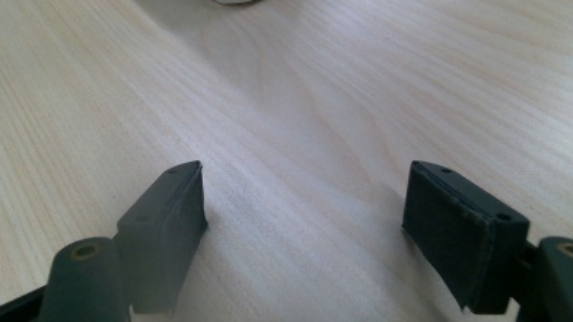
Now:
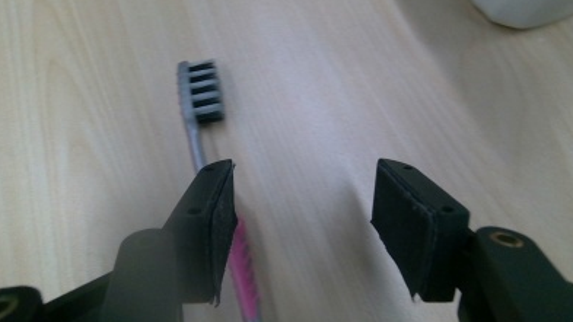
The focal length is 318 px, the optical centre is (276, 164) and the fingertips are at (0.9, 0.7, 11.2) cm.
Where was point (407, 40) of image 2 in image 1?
[152, 30]
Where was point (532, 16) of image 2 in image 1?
out of view
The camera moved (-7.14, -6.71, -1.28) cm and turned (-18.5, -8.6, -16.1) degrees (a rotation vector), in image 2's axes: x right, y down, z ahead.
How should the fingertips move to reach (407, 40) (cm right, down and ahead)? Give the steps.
Match in image 1: (152, 30)
Lens distortion: small
With the camera's turn undone = (152, 30) rotated by (18.5, 8.6, 16.1) degrees = (247, -136)
Disparity in y = -136 - 40 = -176 px
Pixels from centre = -136 - 164 = -300 px
Depth = (focal length * move down - pixels from centre * move ahead) / disparity = (318 * (-6.71) - (-300) * (-1.28)) / (-176) = (-2133.78 - 384) / (-176) = -2517.78 / (-176) = 14.3 cm
Right of the camera = (x - centre x) * depth / focal length = (407 - 276) * 14.3 / 318 = 5.9 cm
Down from the camera = (y - centre y) * depth / focal length = (40 - 164) * 14.3 / 318 = -5.6 cm
Offset = (right, down, depth) - fingertips = (5.9, -5.6, 14.3) - (0.9, 0.7, 11.2) = (5.0, -6.3, 3.1) cm
Would closing now pinch that exact spot? no
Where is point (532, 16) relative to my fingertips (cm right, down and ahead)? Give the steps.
Match in image 1: out of view, so can't triangulate
Depth by eye ≈ 13.0 cm
Right of the camera = (x - centre x) * depth / focal length = (532 - 276) * 13.0 / 318 = 10.5 cm
Down from the camera = (y - centre y) * depth / focal length = (16 - 164) * 13.0 / 318 = -6.1 cm
Offset = (right, down, depth) - fingertips = (10.5, -6.1, 13.0) - (0.9, 0.7, 11.2) = (9.6, -6.8, 1.8) cm
Would closing now pinch that exact spot? no
